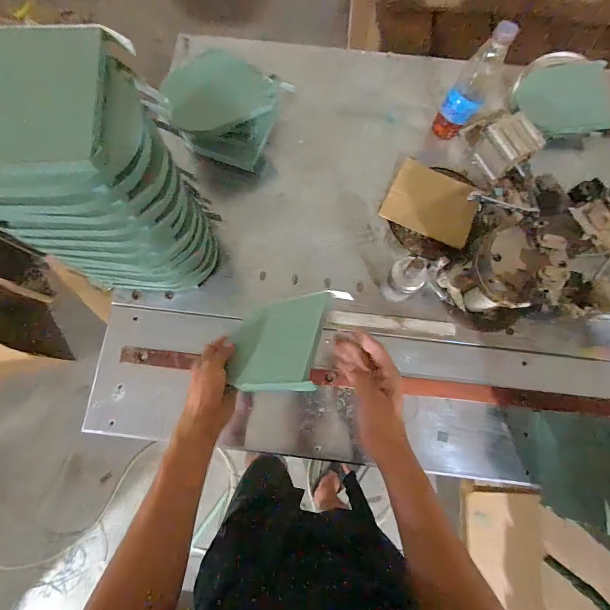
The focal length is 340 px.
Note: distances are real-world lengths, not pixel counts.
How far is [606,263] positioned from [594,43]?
694 millimetres

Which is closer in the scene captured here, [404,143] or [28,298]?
[404,143]

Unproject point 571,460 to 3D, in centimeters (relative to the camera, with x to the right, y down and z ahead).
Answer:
(39.1, 22.8, 49.2)

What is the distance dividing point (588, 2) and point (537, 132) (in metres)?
0.667

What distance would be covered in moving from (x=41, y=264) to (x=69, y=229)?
127.5 centimetres

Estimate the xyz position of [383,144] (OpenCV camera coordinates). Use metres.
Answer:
(0.159, -0.324, 0.675)

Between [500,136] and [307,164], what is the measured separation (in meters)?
0.347

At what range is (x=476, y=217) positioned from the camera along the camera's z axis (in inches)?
24.68

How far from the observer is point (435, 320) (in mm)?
591

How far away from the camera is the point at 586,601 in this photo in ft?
3.084

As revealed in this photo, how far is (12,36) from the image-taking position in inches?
13.28

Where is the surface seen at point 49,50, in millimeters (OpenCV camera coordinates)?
(-278, -277, 365)

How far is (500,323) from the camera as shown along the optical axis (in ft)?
1.968

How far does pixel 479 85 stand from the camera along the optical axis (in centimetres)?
59.0

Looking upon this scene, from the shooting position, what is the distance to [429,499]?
1.207 feet

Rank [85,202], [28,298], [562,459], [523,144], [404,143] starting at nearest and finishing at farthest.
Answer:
[85,202] < [562,459] < [523,144] < [404,143] < [28,298]

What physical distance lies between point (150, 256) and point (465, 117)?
610mm

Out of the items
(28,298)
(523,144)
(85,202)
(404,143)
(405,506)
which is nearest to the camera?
(85,202)

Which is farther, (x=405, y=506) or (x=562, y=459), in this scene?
(x=562, y=459)

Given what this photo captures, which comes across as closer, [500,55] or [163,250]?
[163,250]

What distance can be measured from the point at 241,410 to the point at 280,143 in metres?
0.547

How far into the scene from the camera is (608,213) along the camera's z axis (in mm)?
537

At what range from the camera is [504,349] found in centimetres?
59.7
